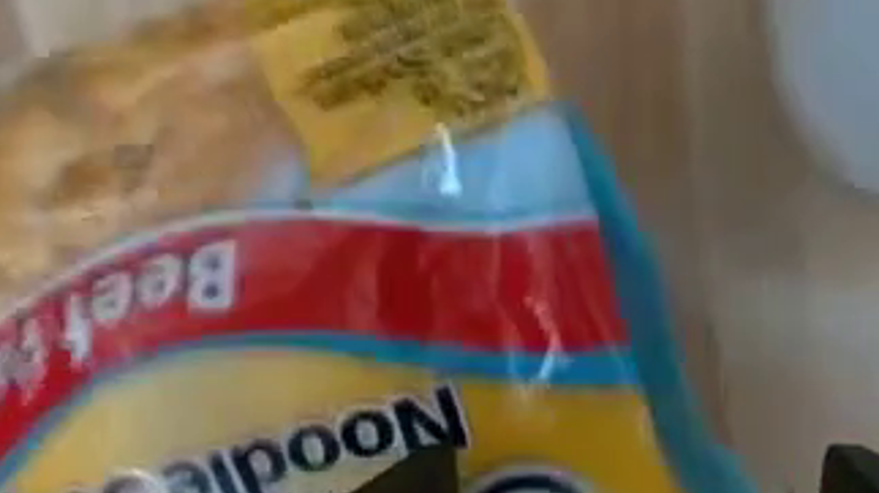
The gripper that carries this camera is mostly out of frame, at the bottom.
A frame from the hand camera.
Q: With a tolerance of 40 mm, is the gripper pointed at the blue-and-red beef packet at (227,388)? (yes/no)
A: No.
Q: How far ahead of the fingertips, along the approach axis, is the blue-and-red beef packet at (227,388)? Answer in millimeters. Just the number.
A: 5
